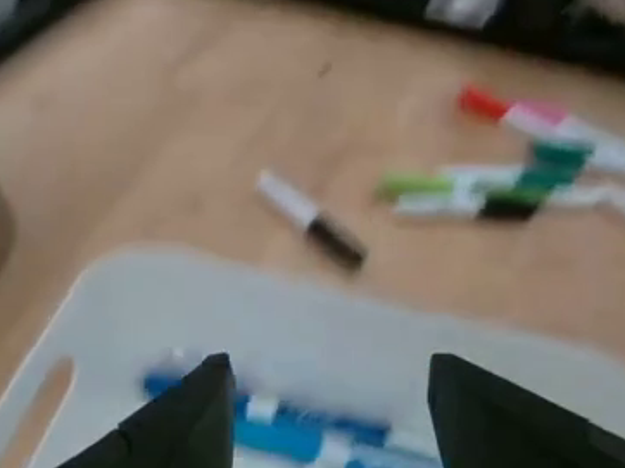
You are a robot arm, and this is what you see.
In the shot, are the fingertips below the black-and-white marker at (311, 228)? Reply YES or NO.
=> YES.
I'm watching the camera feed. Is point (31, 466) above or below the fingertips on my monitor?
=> Point (31, 466) appears below the fingertips in the photo.
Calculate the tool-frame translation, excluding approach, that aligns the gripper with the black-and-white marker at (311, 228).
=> Go 0.4 inches right and 1.1 inches down.
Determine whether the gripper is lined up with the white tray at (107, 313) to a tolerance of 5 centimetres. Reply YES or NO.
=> NO
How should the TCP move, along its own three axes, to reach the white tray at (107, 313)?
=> Move 2.8 inches left, 1.1 inches down and 3.6 inches forward.
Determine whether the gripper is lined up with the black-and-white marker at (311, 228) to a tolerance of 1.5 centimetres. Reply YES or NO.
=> NO
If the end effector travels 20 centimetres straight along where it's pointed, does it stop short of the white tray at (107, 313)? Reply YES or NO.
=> NO
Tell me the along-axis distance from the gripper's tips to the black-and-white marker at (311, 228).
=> Around 8.2 inches forward.
